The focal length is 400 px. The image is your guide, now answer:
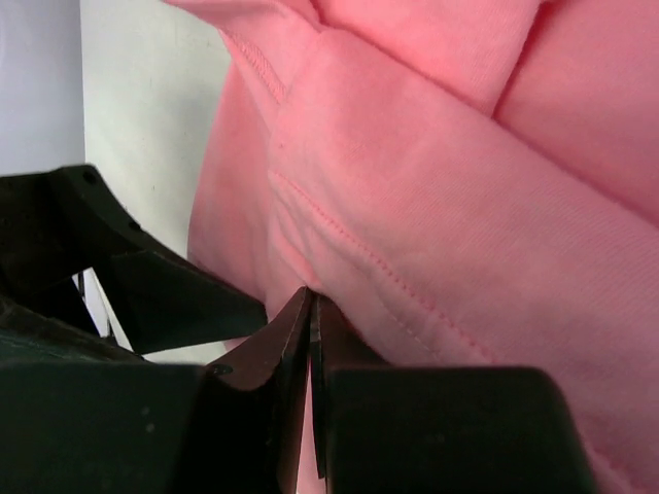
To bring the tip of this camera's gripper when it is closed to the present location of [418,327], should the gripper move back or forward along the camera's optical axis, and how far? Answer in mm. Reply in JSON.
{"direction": "back", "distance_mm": 51}

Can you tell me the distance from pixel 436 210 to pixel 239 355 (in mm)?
53

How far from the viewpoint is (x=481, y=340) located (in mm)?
88

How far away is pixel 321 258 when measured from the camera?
12.3cm

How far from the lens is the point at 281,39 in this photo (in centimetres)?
11.5

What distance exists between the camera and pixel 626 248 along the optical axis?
0.071 meters

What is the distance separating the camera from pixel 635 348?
0.070m

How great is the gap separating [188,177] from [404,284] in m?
0.202

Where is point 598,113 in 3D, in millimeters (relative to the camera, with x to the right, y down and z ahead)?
(52, -27, 78)

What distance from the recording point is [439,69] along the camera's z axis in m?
0.095

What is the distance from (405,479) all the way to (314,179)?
0.088m

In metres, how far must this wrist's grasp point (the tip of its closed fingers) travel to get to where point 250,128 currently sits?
0.078

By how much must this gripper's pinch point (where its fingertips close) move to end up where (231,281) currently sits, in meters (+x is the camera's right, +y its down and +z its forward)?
(-0.042, -0.003, 0.049)

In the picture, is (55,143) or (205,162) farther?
(55,143)

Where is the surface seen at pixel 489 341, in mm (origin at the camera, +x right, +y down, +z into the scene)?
(35, 19, 87)

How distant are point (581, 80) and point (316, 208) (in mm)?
68

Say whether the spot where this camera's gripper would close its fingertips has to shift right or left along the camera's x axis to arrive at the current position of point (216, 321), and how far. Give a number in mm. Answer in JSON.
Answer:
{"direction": "left", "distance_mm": 47}

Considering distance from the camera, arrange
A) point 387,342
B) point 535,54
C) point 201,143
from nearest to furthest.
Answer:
point 535,54
point 387,342
point 201,143

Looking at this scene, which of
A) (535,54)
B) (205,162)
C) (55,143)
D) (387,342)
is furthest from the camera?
(55,143)

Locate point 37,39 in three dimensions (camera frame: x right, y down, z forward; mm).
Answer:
(-394, -288, 538)

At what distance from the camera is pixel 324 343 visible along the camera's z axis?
95 mm

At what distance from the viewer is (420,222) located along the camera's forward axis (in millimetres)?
91

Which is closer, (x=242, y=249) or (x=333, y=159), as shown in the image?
(x=333, y=159)

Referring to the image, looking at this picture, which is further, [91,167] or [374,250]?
[91,167]

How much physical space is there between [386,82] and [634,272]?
66 millimetres

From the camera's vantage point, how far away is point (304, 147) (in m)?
0.108

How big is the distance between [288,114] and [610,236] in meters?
0.080
